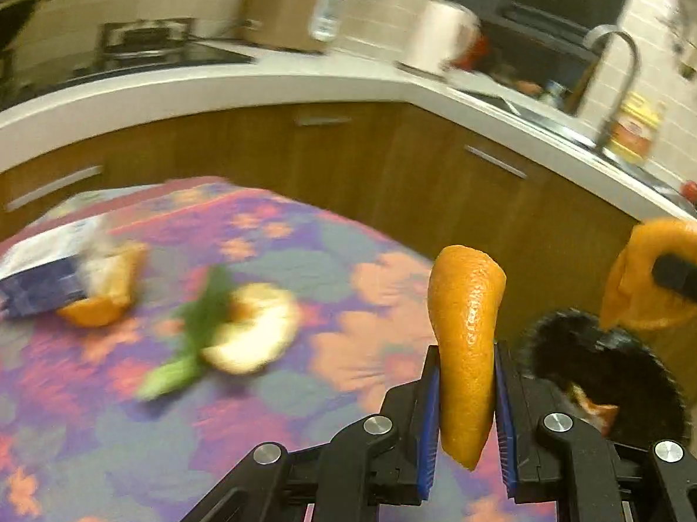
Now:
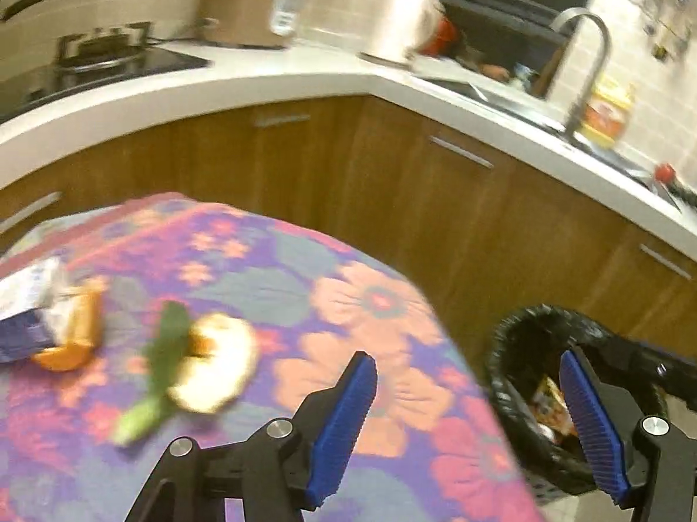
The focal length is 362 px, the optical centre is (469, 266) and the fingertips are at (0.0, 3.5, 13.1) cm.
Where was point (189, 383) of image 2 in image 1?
[224, 347]
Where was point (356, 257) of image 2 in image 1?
[396, 247]
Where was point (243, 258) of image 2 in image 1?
[286, 239]
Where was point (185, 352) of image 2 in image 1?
[222, 318]
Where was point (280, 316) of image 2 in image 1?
[320, 293]
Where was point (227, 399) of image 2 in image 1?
[262, 363]
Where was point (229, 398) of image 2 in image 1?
[264, 363]
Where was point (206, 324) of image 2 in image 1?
[246, 294]
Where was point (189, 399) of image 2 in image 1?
[224, 361]
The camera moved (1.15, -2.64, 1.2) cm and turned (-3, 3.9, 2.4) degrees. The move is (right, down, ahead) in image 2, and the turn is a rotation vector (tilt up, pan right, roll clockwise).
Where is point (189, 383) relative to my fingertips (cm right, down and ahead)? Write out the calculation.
Match in image 1: (224, 347)
Lens distortion: too large to triangulate
Depth by eye ≈ 16.6 cm
Right of the camera ≈ -17.5 cm
Down from the camera ≈ 7.3 cm
Offset = (right, down, depth) - fingertips = (-17.5, 7.3, 16.6) - (0.0, 3.5, 13.1) = (-17.5, 3.8, 3.5) cm
Between the fingers? no
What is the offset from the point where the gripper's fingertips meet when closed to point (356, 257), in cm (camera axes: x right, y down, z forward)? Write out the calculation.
Match in image 1: (396, 247)
Lens distortion: small
Without the rotation = (396, 247) rotated by (3, -3.9, -2.4) degrees = (368, 231)
Parallax in y = 231 - 257 = -26 px
Pixels from centre = 231 - 266 = -35 px
Depth = (focal length · move down - pixels from centre · move ahead) / parallax = (362 · (-2.64) - (-35) · 1.2) / (-26) = (-955.68 - (-42)) / (-26) = -913.68 / (-26) = 35.1 cm
Right of the camera ≈ -11.4 cm
Down from the camera ≈ -0.9 cm
Offset = (right, down, depth) - fingertips = (-11.4, -0.9, 35.1) - (0.0, 3.5, 13.1) = (-11.4, -4.4, 22.0) cm
Between the fingers? no
